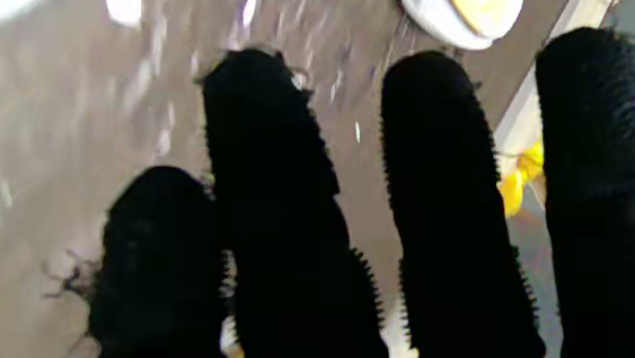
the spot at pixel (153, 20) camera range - 0.211 metres
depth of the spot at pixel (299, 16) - 0.281 metres
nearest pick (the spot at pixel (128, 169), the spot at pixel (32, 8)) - The spot at pixel (32, 8)
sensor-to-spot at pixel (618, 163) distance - 0.086 metres
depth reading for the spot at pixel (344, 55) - 0.331 metres
